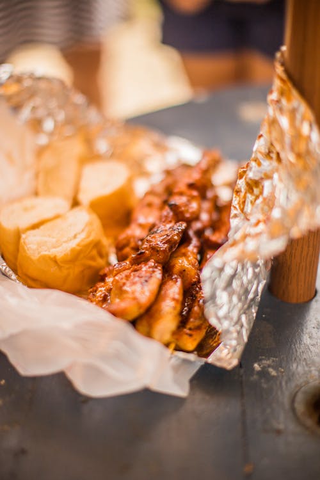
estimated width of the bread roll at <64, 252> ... 5.8 cm
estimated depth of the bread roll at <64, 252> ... 43.4 cm
